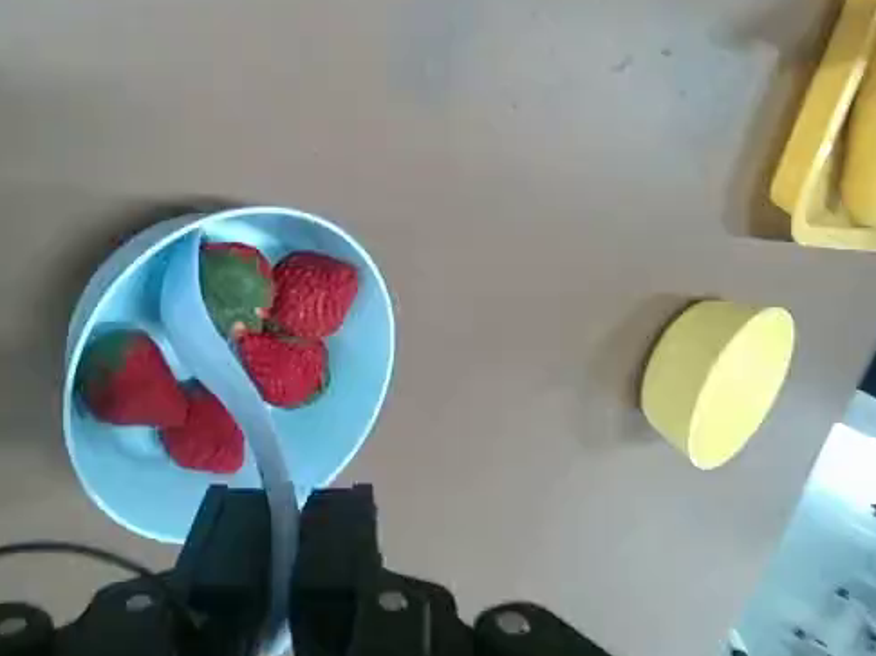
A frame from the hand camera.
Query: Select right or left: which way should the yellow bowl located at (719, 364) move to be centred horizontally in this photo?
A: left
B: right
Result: A: left
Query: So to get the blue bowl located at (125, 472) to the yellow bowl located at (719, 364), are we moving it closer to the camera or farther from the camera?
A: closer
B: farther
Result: B: farther
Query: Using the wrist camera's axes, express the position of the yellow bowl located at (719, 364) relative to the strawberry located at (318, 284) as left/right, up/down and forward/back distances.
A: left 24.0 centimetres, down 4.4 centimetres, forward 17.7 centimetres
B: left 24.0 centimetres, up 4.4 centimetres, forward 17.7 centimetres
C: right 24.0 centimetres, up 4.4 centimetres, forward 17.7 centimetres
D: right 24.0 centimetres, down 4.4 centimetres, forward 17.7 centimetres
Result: D: right 24.0 centimetres, down 4.4 centimetres, forward 17.7 centimetres
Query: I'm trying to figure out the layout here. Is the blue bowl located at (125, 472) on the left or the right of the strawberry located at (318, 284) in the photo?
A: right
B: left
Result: B: left
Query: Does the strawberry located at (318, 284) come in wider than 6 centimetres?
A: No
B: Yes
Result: A: No
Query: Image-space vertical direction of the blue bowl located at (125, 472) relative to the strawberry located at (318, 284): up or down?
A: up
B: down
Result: B: down
